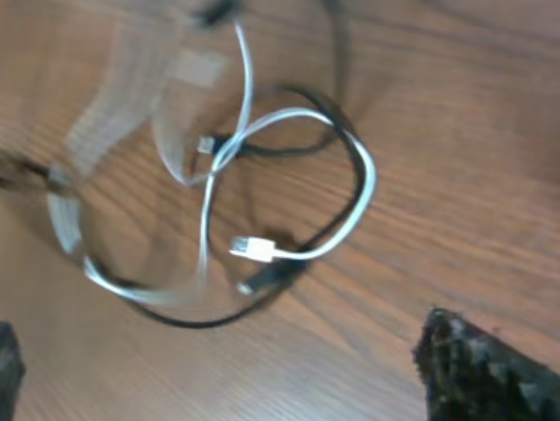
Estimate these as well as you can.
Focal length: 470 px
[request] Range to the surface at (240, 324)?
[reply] About 0.320 m.
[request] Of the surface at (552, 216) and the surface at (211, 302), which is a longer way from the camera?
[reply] The surface at (211, 302).
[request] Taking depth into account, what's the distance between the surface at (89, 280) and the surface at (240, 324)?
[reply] About 0.155 m.
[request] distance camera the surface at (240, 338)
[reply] About 0.317 m.
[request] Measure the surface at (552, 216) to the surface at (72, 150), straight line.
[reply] About 0.402 m.
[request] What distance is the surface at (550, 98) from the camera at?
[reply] About 0.286 m.
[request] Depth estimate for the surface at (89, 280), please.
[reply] About 0.390 m.
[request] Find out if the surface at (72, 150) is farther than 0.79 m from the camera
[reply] No.
